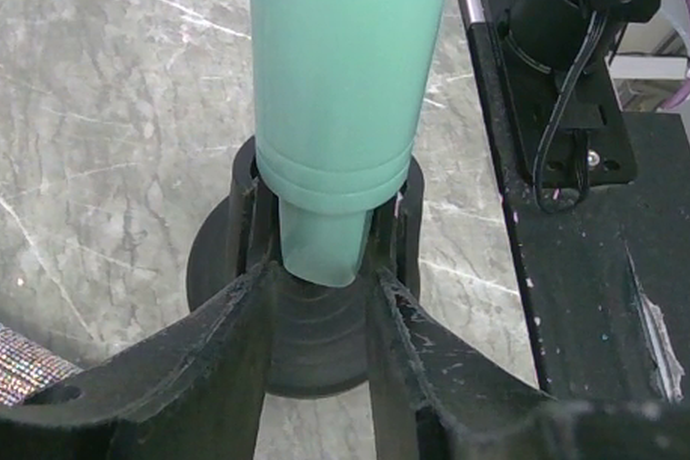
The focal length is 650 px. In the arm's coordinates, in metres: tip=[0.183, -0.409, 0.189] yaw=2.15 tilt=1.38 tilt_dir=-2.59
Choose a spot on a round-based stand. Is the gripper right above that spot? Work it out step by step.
Round-based stand: pixel (317, 355)
Going straight down, the gripper lands at: (311, 288)
Offset right in the image ≈ 0.013 m
Offset up in the image ≈ 0.024 m (as if seen from straight overhead; perspective puts the point's pixel below the landing spot)
Image right, in the arm's axes = (cos(yaw), sin(yaw)) = (cos(2.15), sin(2.15)) = (-0.547, 0.837)
Image up, in the arm's axes = (-sin(yaw), cos(yaw)) = (-0.837, -0.547)
Move = offset right * image right + offset up * image up = 0.013 * (-0.547, 0.837) + 0.024 * (-0.837, -0.547) = (-0.027, -0.002) m
Goal = tip + move = (0.183, -0.409) + (-0.027, -0.002) = (0.156, -0.411) m
Distance to move = sqrt((-0.027)^2 + (-0.002)^2) = 0.027 m
Lined up (within 0.02 m)? 0.027 >= 0.02, so no
